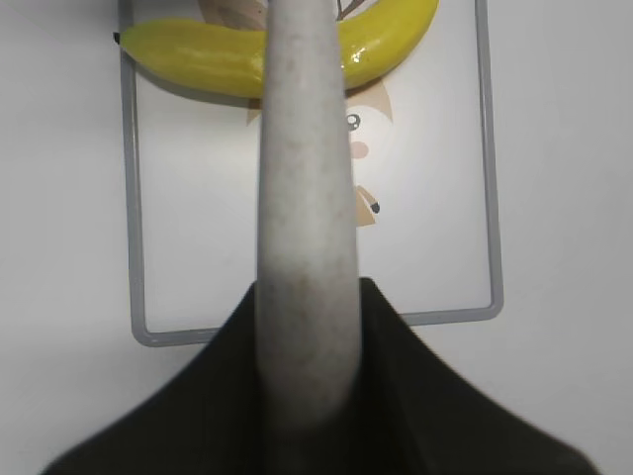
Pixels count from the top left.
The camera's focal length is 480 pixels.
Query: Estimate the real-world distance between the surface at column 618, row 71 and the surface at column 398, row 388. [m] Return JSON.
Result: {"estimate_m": 0.309}
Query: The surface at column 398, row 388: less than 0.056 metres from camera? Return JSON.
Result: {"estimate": false}
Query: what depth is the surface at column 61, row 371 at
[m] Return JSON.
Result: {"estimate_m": 0.275}
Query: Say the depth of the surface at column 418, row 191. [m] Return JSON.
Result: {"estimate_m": 0.287}
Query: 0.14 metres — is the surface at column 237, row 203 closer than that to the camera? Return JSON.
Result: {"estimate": false}
